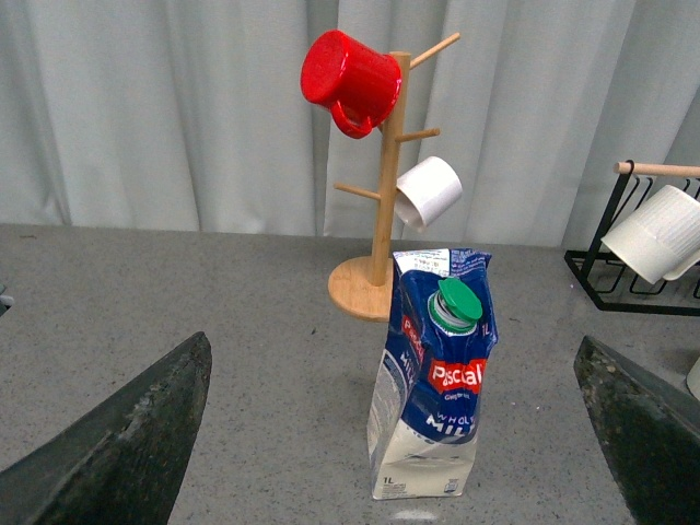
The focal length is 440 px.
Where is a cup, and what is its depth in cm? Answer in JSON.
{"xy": [654, 241], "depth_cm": 50.8}
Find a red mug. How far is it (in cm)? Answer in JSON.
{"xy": [348, 79], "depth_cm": 37.6}
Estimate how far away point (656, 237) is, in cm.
50.7
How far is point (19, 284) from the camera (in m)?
0.55
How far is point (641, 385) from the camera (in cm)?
8.0
